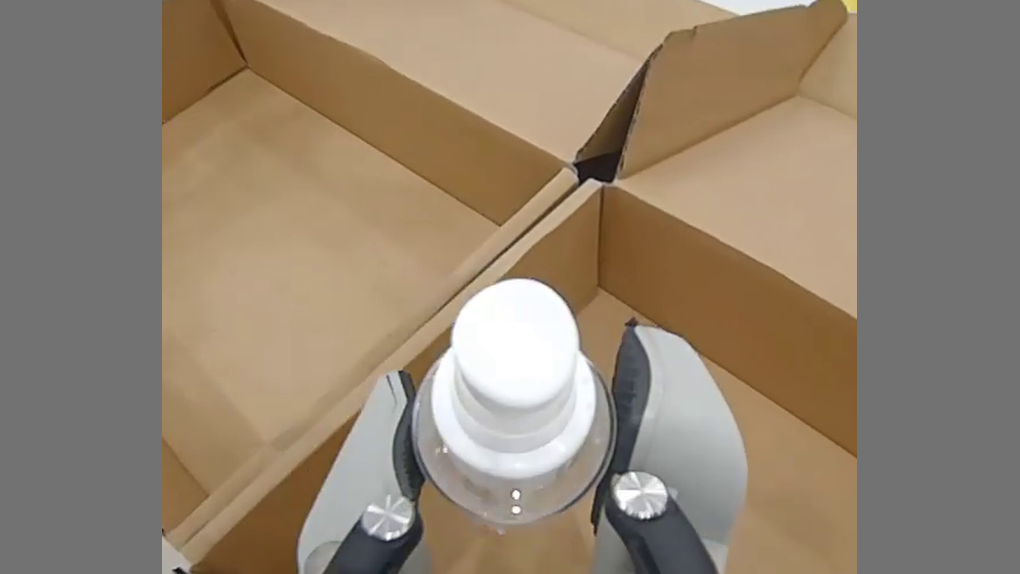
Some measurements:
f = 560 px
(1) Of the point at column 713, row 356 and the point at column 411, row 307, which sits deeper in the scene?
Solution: I think the point at column 411, row 307.
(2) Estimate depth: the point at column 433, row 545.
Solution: It's 22.2 cm away.
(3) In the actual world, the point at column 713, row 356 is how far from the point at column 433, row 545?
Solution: I get 15.2 cm.
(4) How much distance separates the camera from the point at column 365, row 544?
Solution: 8.0 cm.
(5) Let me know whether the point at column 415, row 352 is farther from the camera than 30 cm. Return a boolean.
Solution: False
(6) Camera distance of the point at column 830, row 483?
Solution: It's roughly 21.7 cm from the lens.
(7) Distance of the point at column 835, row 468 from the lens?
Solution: Looks like 22.0 cm.
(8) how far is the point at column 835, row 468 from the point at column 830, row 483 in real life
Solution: Approximately 0.7 cm.
